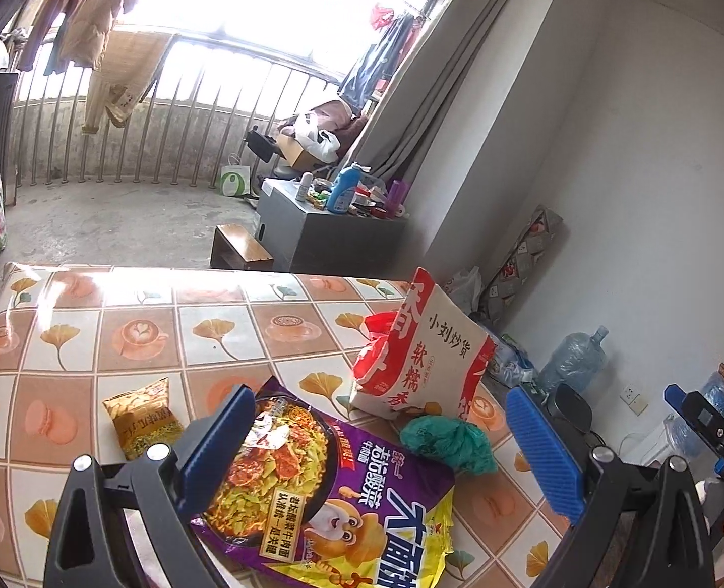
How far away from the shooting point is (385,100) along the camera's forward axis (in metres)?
1.22

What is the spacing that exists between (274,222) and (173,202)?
97.4 centimetres

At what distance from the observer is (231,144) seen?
1.89 meters

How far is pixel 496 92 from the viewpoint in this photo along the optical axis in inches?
42.75

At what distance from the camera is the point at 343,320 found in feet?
1.47

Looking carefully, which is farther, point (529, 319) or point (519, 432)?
point (529, 319)

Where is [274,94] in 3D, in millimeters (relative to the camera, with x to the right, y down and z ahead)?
(-634, -1415, 1809)

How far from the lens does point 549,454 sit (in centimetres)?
6.9

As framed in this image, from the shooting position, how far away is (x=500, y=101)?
1.08 m

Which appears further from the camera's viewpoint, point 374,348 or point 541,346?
point 541,346

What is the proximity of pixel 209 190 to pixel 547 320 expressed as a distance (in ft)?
7.70

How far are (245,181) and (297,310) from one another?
1.94m

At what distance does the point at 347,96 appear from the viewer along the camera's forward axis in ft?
5.04

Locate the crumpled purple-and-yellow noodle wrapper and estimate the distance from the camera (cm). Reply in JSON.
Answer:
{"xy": [326, 499], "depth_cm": 19.9}

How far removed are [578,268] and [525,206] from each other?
482 millimetres

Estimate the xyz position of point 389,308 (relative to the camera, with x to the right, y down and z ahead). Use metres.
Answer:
(0.047, 0.024, 0.526)

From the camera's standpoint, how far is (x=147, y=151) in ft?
5.13

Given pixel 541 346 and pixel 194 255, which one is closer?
pixel 194 255
